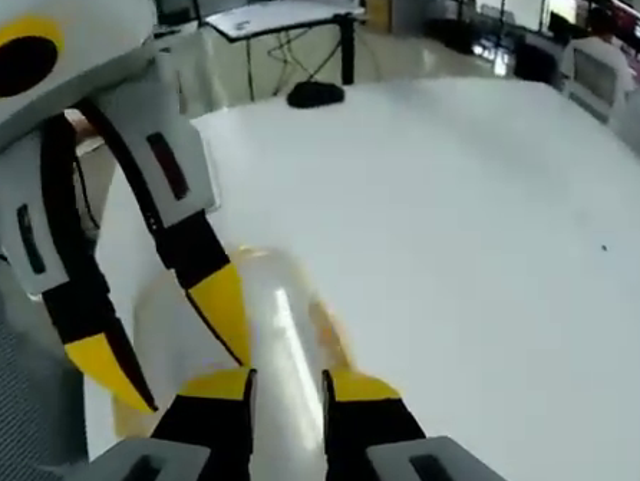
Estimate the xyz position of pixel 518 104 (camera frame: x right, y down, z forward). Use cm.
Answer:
(46.5, -30.3, 53.6)

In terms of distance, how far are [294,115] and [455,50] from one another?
15.171ft

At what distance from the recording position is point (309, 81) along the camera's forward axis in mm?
479

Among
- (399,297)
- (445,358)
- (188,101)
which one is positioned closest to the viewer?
(445,358)

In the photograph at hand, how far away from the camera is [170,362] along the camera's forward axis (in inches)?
7.95

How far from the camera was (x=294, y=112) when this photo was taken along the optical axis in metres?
0.457

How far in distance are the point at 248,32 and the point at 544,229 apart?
516 millimetres

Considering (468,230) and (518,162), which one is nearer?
(468,230)

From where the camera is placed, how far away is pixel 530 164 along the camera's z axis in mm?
373

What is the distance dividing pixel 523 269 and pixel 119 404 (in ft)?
1.238

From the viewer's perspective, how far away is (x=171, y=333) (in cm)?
21.8

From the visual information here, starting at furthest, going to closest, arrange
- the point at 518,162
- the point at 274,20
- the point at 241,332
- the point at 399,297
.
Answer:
1. the point at 274,20
2. the point at 518,162
3. the point at 399,297
4. the point at 241,332

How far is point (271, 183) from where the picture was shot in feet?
1.111

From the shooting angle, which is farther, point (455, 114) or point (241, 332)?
point (455, 114)

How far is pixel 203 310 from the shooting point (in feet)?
0.348

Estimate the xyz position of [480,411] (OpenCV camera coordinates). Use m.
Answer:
(0.120, 0.123, 0.174)

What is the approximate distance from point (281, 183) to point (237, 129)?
0.161m

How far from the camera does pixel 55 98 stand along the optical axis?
0.189ft

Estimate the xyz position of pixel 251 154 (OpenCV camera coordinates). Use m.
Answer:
(-0.088, -0.113, 0.380)

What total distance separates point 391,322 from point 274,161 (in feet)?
0.790

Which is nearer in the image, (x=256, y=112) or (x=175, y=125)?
(x=175, y=125)

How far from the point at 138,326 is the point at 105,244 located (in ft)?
0.420

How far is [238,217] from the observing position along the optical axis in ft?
0.995
